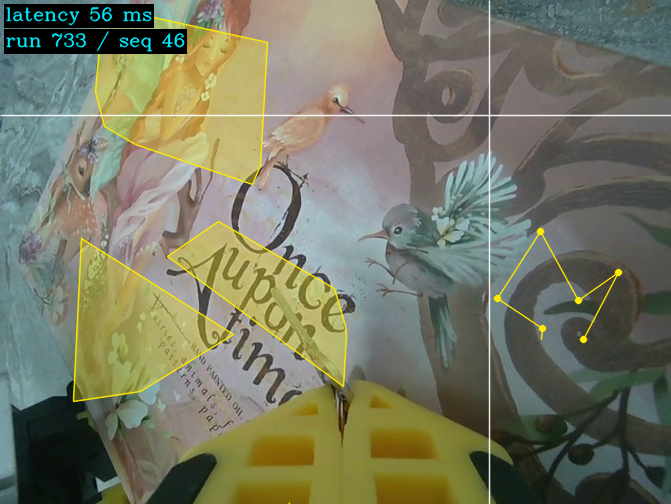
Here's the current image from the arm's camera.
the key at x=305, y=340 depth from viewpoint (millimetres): 116
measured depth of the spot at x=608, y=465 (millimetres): 74
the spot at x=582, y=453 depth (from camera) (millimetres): 77
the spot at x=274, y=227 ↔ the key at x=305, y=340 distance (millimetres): 37
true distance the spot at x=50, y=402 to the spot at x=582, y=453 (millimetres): 201
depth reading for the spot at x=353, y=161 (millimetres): 115
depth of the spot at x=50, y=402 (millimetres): 177
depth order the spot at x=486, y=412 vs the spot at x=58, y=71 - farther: spot at x=58, y=71
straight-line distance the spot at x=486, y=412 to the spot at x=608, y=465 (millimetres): 22
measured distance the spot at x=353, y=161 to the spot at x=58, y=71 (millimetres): 463
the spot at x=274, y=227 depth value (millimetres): 128
